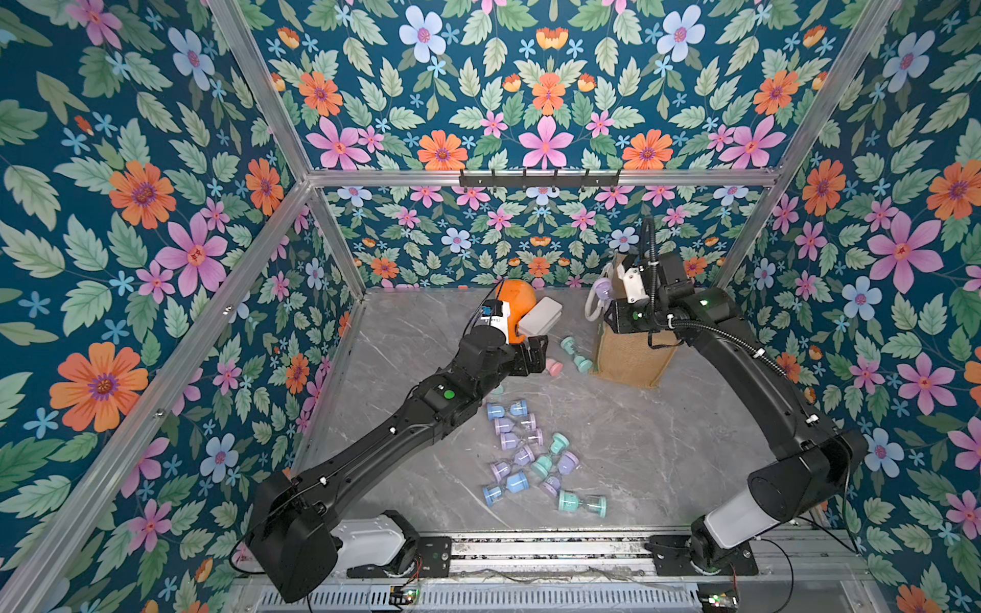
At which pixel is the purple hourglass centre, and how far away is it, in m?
(500, 469), 0.832 m
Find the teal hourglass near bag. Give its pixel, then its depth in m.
(567, 343), 1.050 m
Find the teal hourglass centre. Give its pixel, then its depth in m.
(560, 442), 0.883 m
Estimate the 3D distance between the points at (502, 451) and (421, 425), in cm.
41.0
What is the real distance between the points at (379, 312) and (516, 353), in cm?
68.5
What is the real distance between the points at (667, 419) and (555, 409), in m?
0.283
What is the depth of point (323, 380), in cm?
107.0
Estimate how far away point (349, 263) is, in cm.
115.7
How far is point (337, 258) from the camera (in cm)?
113.4
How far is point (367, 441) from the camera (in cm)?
47.9
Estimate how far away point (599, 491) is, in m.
0.837
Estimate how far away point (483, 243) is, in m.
1.133
